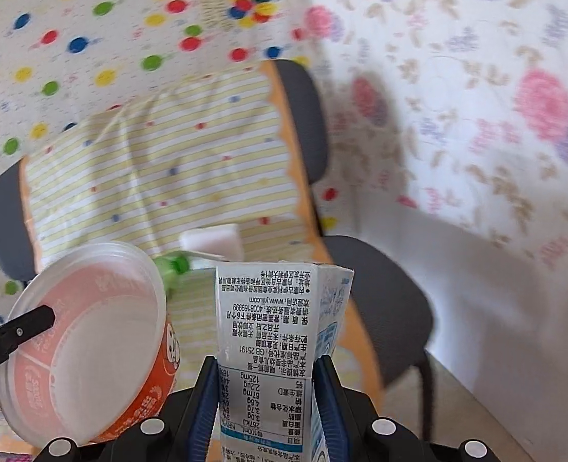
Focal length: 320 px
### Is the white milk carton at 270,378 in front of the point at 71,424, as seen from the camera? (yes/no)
yes

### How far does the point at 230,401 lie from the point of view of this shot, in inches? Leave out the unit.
4.1

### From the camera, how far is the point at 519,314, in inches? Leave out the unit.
18.7

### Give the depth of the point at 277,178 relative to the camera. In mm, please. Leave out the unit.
575

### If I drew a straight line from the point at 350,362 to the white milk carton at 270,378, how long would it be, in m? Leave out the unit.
0.210

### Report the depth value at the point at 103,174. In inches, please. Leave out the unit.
20.5

